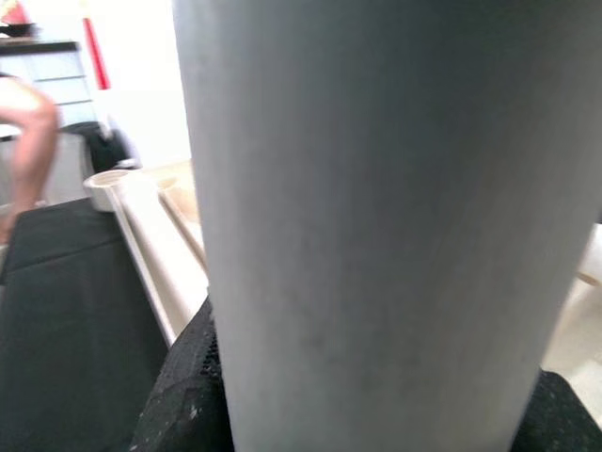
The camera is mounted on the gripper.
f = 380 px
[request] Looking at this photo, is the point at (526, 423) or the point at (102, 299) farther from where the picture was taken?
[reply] the point at (102, 299)
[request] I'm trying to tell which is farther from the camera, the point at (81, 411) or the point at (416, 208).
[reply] the point at (81, 411)
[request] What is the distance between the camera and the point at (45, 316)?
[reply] about 340 mm
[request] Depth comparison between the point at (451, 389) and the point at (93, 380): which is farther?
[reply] the point at (93, 380)
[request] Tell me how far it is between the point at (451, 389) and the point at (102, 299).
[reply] about 376 mm
